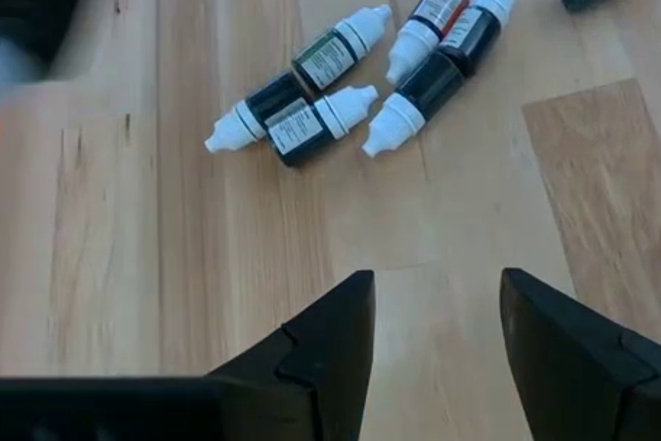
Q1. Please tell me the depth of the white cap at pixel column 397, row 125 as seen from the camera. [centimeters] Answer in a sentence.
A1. The camera is separated from the white cap at pixel column 397, row 125 by 18.4 cm.

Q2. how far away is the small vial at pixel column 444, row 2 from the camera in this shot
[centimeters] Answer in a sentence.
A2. The small vial at pixel column 444, row 2 lies at roughly 19.2 cm from the camera.

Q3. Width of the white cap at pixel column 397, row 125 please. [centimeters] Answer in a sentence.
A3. A gripper closing on the white cap at pixel column 397, row 125 needs an opening of about 1.4 cm.

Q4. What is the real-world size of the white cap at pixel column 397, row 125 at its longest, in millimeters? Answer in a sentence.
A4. At full length, the white cap at pixel column 397, row 125 measures close to 27 mm.

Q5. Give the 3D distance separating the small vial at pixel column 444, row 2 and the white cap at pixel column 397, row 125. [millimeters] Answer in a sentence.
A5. The vector from the small vial at pixel column 444, row 2 to the white cap at pixel column 397, row 125 has a length of 57 mm.

